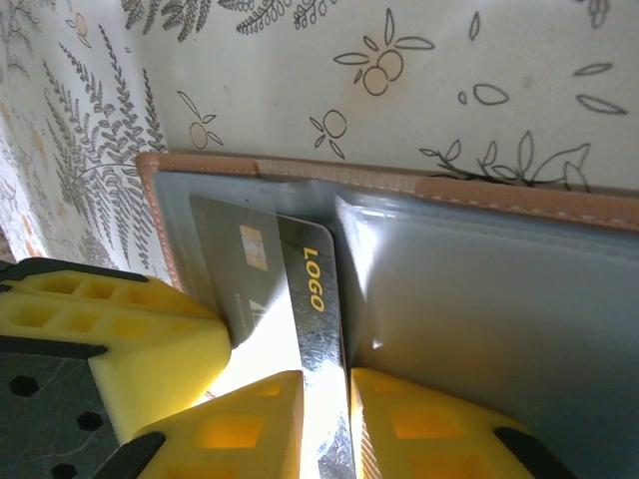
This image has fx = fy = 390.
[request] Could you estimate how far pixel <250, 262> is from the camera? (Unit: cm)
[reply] 10.3 cm.
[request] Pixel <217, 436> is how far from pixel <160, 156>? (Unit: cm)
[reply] 8.8 cm.
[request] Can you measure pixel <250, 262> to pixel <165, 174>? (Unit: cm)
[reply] 4.0 cm.
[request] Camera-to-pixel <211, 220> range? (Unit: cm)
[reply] 10.7 cm.
